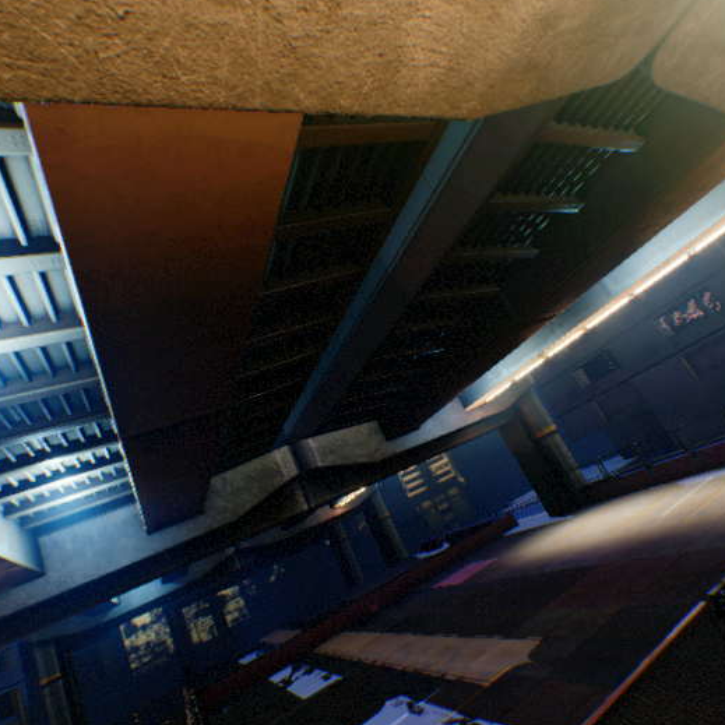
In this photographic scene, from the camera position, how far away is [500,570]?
19957mm

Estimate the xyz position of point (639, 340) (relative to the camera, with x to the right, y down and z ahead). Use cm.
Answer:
(1948, -150, 3151)

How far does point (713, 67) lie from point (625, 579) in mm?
11875

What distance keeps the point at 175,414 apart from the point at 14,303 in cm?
307

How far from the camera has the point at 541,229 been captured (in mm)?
12469

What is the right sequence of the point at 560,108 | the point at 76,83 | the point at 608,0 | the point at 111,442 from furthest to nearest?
the point at 111,442, the point at 560,108, the point at 608,0, the point at 76,83

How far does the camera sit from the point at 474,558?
26254 mm

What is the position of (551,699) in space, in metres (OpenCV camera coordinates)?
(3.55, 6.35, 8.13)

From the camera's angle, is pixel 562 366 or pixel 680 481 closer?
pixel 680 481

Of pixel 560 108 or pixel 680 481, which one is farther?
pixel 680 481

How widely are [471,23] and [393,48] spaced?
1.91 ft

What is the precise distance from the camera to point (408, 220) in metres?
11.8

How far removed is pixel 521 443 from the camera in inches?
1094

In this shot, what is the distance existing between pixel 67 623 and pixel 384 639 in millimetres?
30500

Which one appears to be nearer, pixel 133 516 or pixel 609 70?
pixel 609 70

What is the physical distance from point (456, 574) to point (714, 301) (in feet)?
75.9

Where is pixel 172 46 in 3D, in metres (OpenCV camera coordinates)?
(-0.99, -1.64, 2.41)

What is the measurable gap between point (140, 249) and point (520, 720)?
9.89 m

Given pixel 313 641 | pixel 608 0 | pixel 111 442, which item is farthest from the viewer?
pixel 313 641

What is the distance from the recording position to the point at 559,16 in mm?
3490

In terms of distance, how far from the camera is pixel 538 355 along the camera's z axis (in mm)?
20204

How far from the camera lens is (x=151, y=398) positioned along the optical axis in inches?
296

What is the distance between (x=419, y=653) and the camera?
14.2 meters
